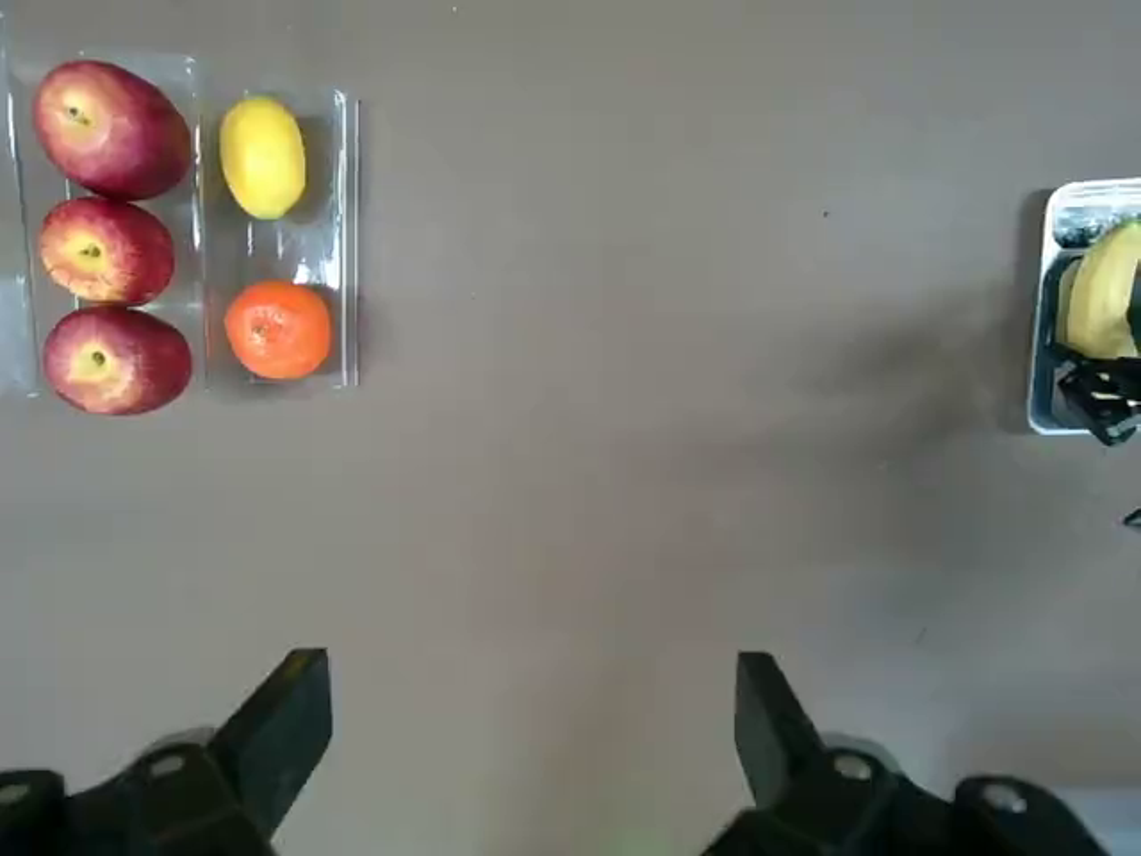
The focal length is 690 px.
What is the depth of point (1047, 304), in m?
0.564
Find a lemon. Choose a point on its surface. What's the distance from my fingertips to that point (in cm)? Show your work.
Where the fingertips would meet: pixel (537, 662), depth ≈ 15.6 cm
Lemon: pixel (262, 154), depth ≈ 47.5 cm
Ahead = object depth − fingertip depth = 47.5 − 15.6 = 31.9 cm
Right of the fingertips ≈ -20.7 cm
Down from the fingertips ≈ -24.7 cm
Straight-line distance = √(ahead² + right² + down²) = √(31.9² + (-20.7)² + (-24.7)²) = 45.3 cm
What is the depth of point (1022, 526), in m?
0.611
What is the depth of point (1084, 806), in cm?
67.0
